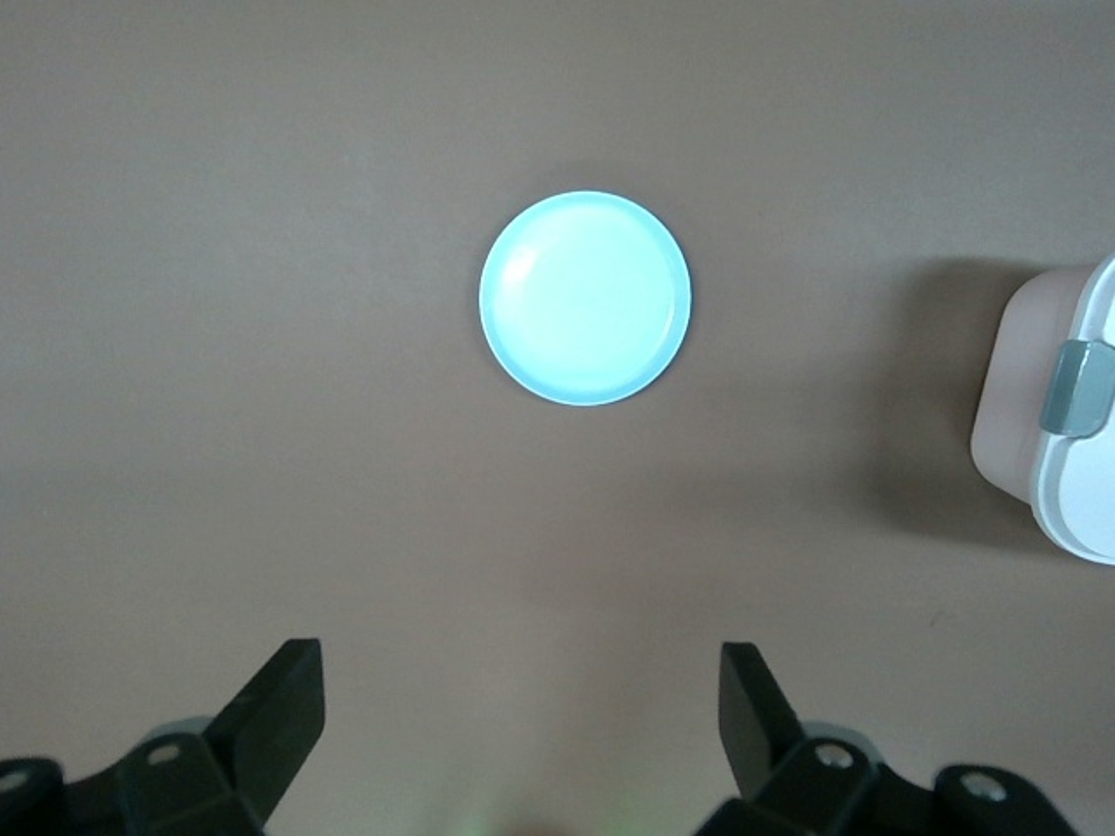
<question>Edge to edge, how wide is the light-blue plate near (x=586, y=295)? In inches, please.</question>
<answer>7.3 in</answer>
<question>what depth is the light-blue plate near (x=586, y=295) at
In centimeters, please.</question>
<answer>60.4 cm</answer>
